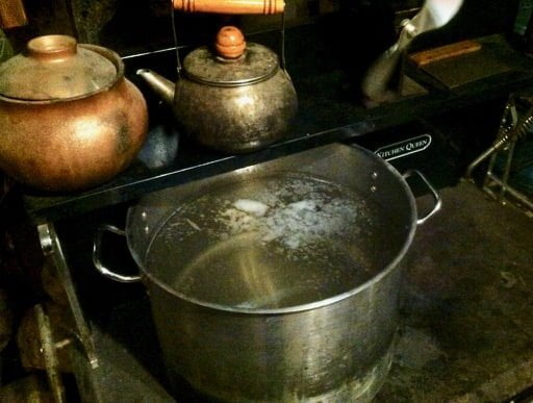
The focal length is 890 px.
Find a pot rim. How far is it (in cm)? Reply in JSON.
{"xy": [307, 305], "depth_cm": 87.8}
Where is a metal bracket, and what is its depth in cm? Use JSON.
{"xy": [69, 287], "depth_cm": 101.7}
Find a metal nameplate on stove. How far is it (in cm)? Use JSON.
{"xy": [404, 147], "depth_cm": 128.3}
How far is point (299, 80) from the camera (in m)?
1.161
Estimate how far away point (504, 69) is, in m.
1.169
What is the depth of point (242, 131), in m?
0.961
